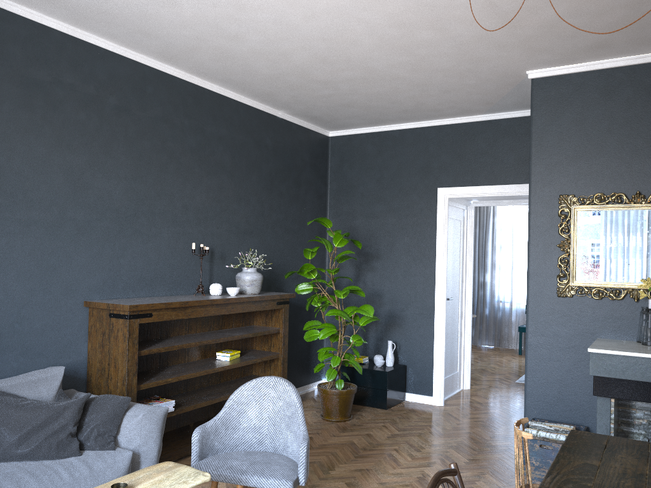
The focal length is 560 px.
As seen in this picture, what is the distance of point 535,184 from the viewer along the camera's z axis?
4.37 metres

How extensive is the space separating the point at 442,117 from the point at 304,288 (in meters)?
2.28

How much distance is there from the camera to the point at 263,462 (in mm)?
2979

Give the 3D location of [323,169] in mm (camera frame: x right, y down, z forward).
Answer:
(-26, -966, 6558)

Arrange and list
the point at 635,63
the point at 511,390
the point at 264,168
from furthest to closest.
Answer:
the point at 511,390
the point at 264,168
the point at 635,63

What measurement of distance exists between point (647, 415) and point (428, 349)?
2358 millimetres

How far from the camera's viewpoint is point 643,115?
13.1ft

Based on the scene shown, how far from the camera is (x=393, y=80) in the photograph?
469 cm

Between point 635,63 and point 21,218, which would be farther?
point 635,63

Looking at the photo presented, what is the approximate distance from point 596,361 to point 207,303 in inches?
107

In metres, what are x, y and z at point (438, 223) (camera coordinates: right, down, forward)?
(1.18, -0.30, 5.91)

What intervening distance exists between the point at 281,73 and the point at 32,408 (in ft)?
9.98

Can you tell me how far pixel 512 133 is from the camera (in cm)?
558

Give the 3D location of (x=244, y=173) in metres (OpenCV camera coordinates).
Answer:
(-0.77, -0.75, 5.33)

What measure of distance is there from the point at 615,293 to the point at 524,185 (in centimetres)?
172

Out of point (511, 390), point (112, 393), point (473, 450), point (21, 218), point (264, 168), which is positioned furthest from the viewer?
point (511, 390)

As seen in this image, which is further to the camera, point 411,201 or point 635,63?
point 411,201

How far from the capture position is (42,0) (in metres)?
3.37

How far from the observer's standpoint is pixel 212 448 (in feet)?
10.1

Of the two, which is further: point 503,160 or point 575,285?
point 503,160

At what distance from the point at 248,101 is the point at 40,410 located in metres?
3.39

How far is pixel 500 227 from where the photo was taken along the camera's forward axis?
10111 mm

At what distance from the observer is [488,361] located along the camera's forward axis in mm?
8566
